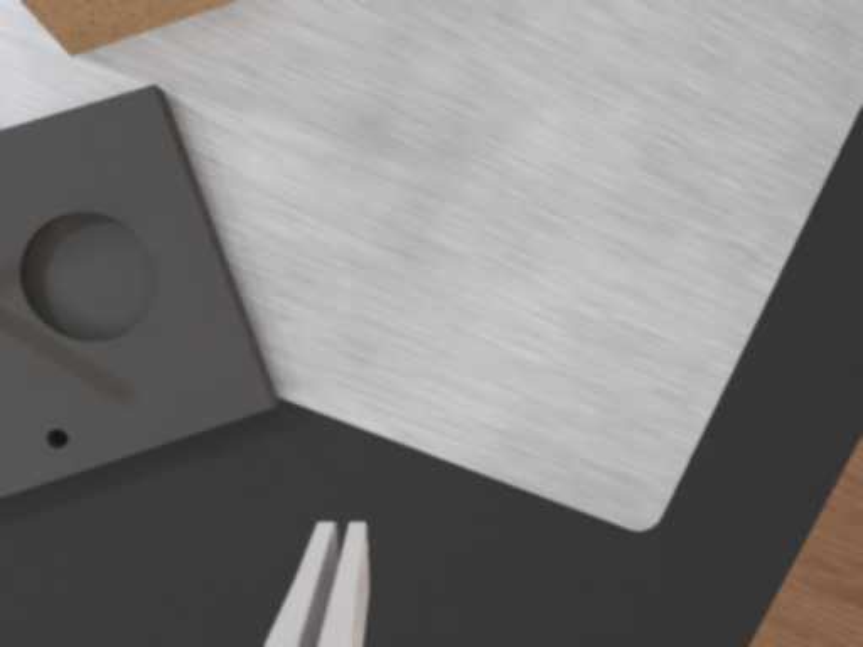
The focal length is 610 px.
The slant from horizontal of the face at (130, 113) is 0 deg.
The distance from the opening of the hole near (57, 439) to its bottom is 8 mm.
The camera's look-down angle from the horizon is 79 deg.
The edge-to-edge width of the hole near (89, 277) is 46 mm.
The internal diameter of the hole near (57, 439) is 8 mm.
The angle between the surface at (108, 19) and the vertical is 25 deg.
